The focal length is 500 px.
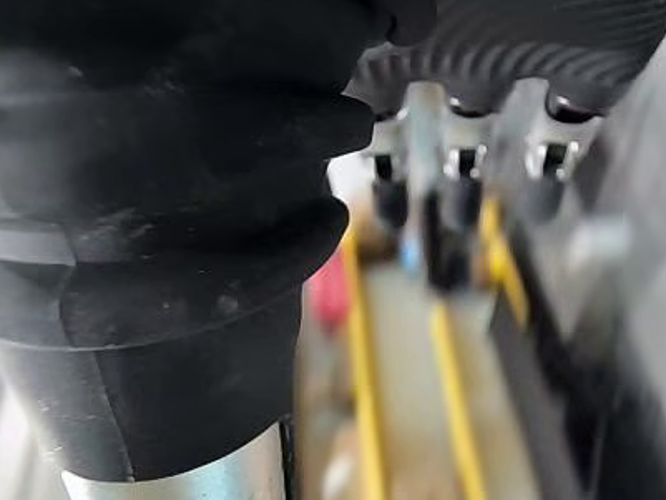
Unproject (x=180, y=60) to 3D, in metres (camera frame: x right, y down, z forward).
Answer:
(-0.014, -0.018, 0.050)

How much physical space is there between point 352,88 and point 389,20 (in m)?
0.040

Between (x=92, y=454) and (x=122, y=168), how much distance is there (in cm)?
4.6

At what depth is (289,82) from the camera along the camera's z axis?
0.060 meters

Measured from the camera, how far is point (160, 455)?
78 mm

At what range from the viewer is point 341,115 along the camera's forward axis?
0.219 ft

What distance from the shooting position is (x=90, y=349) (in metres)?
0.064

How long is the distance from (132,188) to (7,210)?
0.039ft

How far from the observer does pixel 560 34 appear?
0.254 ft

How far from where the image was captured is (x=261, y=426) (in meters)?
0.084

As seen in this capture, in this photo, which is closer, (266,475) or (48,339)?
(48,339)

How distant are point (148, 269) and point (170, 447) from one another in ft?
0.105

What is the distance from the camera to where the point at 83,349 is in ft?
0.210

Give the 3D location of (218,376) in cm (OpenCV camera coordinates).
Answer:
(-1.6, 1.8, 7.5)

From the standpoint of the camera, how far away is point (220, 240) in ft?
0.210

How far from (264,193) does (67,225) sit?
2.1 centimetres

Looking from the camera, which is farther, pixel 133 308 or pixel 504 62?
pixel 504 62

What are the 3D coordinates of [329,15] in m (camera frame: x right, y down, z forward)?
(0.000, -0.026, 0.057)

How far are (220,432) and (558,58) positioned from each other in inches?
3.33

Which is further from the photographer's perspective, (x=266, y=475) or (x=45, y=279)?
(x=266, y=475)

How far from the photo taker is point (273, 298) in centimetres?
6.8
